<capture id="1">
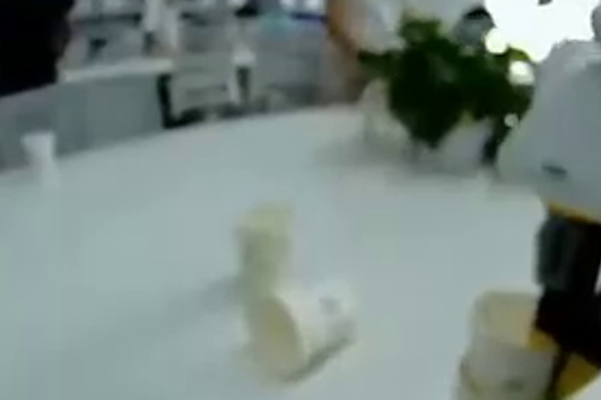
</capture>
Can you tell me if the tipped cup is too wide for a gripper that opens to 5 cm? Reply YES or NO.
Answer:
YES
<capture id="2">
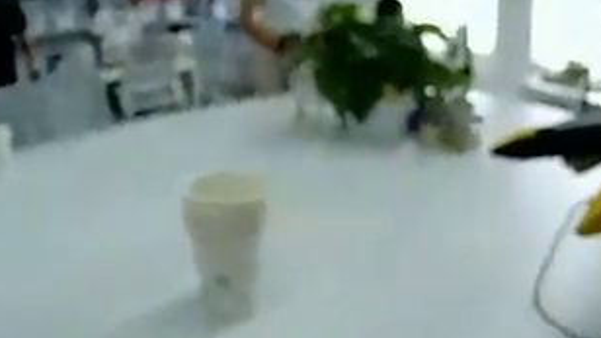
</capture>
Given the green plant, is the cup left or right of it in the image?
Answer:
left
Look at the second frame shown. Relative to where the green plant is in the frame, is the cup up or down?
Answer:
down
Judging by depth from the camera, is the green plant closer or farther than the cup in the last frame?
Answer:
farther
